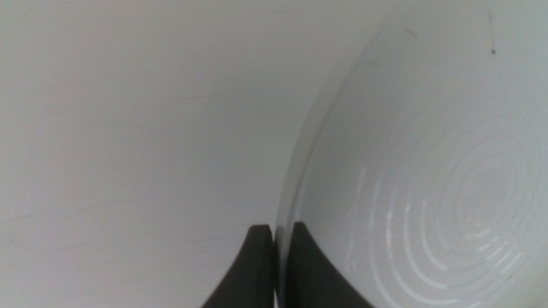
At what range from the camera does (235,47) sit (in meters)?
0.20

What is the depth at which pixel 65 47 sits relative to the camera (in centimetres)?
18.4

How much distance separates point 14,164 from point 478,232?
0.19m

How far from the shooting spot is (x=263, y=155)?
0.726ft

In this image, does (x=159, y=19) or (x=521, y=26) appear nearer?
(x=521, y=26)

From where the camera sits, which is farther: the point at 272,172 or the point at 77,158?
the point at 272,172

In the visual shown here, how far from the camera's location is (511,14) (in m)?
0.12

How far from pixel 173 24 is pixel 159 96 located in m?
0.03

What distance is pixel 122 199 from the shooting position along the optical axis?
0.20 m

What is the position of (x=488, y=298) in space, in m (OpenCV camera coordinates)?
(0.082, 0.056, 0.165)

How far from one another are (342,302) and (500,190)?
0.10 metres

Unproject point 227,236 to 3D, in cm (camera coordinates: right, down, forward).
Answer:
(-2.4, 4.3, 22.3)

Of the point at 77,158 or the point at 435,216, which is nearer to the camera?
the point at 435,216

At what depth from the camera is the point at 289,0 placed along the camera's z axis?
0.690 feet

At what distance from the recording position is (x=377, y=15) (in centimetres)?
22.8

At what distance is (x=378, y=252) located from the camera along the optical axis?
0.14m

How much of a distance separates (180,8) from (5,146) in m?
0.10
